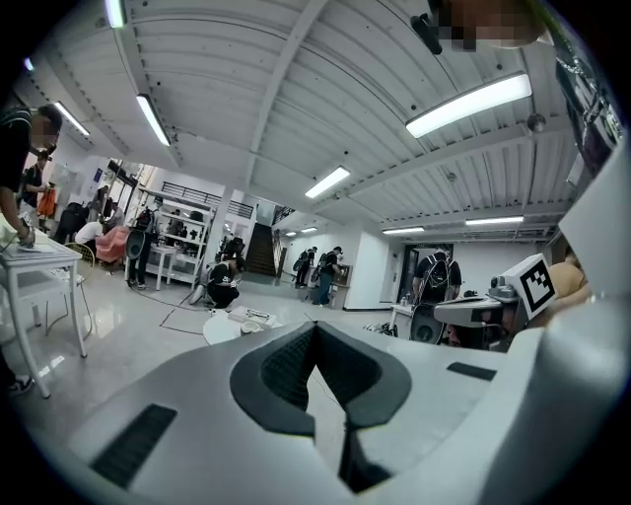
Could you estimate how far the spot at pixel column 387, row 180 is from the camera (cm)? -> 217.2 cm
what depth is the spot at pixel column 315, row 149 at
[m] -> 2.140 m
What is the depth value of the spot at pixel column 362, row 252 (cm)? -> 425.8 cm
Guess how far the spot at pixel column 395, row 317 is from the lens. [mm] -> 1888 mm
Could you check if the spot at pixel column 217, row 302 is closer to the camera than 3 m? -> Yes
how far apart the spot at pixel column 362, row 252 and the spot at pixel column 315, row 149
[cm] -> 309.2 cm
